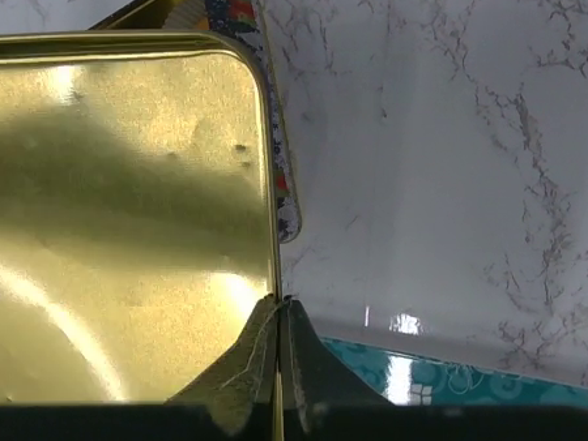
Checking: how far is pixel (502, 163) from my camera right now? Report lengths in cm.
The depth is 26.6 cm.
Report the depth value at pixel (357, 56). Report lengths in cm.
The depth is 30.5 cm.
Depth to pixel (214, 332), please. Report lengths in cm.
I'd estimate 16.5 cm.
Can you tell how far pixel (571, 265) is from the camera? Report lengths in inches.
Approximately 9.9 in.
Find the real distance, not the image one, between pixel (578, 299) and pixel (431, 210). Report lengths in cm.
About 8.5 cm, straight-line.
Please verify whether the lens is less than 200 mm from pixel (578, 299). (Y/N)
N.
